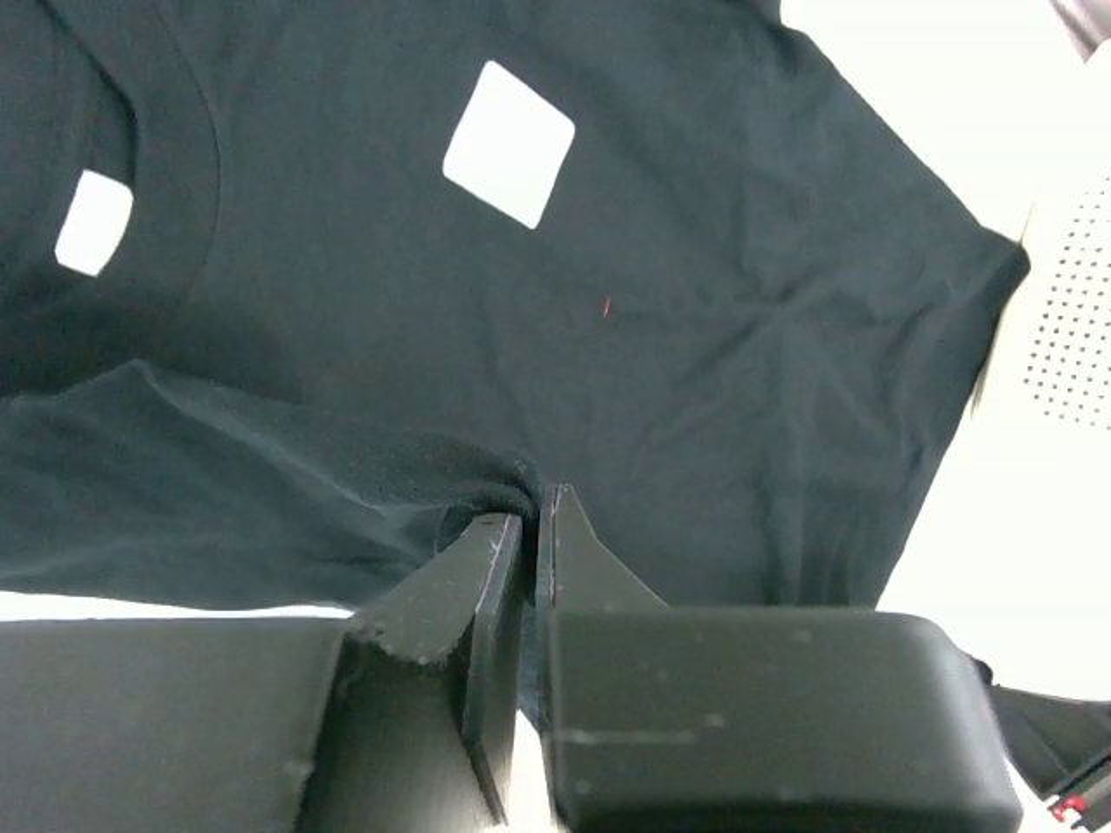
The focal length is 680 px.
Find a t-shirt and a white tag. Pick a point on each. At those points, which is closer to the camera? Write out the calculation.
T-shirt: at (611, 242), depth ~ 32.5 cm
White tag: at (511, 143), depth ~ 28.5 cm
Compare the depths: 28.5 < 32.5
Closer: white tag
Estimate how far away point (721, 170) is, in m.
0.350
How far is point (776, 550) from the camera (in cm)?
46.0
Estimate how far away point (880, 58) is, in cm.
39.2
